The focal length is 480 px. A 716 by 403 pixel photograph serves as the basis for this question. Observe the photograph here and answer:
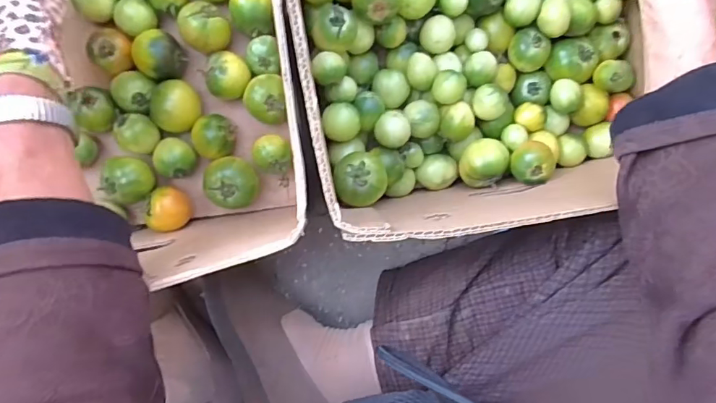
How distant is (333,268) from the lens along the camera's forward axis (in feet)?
1.759

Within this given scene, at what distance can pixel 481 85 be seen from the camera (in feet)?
1.544

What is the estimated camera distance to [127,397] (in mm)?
257

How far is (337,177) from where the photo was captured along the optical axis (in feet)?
1.382

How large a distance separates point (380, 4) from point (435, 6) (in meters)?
0.072

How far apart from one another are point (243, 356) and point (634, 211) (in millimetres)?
346

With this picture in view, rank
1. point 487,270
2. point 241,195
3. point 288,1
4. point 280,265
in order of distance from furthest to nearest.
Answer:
point 280,265, point 241,195, point 487,270, point 288,1

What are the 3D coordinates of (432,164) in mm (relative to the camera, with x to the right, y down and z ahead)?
(77, -37, 489)

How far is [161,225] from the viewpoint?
18.52 inches

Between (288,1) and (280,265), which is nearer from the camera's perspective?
(288,1)

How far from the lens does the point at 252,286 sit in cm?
47.8

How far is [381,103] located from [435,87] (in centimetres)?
5.3

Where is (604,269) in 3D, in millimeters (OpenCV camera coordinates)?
(191, 53, 358)

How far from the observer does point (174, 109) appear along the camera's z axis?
464mm

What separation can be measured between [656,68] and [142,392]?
371 mm

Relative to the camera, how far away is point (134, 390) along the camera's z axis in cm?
26.2

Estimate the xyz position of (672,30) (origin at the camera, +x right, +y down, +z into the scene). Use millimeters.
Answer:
(198, -108, 296)

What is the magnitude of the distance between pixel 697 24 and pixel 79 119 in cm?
50.1

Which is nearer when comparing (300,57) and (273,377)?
(300,57)

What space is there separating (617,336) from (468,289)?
127 mm

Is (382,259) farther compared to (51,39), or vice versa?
(382,259)

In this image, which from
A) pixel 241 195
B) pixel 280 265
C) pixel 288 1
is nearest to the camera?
pixel 288 1

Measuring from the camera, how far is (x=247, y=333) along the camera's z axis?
442 millimetres
